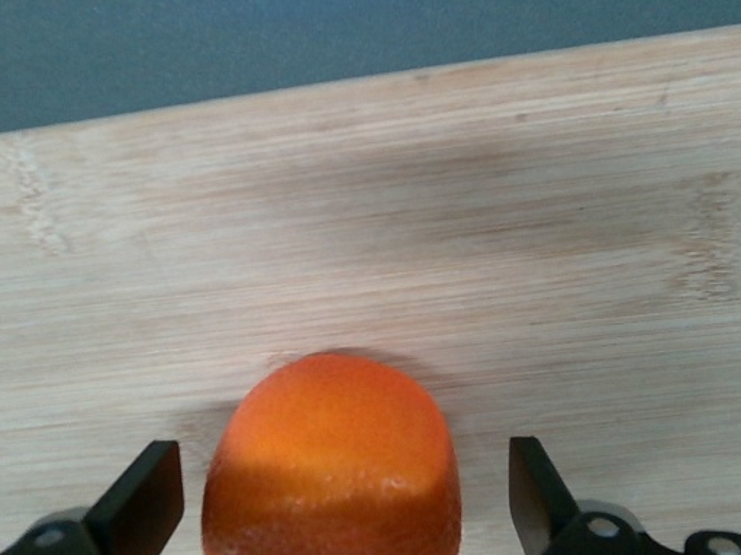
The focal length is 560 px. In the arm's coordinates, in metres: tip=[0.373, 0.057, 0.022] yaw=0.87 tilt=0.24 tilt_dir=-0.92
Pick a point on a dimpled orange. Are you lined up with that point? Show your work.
Dimpled orange: pixel (331, 478)
Where the gripper would land: (347, 475)
Gap right in the image ≈ 0.002 m
Gap up in the image ≈ 0.026 m
Image right, in the arm's axes = (cos(yaw), sin(yaw)) = (cos(0.87), sin(0.87)) = (0.645, 0.764)
Image up, in the arm's axes = (-sin(yaw), cos(yaw)) = (-0.764, 0.645)
Move = gap right * image right + gap up * image up = 0.002 * (0.645, 0.764) + 0.026 * (-0.764, 0.645) = (-0.019, 0.018) m
New position = tip + move = (0.373, 0.057) + (-0.019, 0.018) = (0.354, 0.075) m
Length of the move = sqrt((-0.019)^2 + 0.018^2) = 0.026 m
Lined up (within 0.02 m)? 0.026 >= 0.02, so no
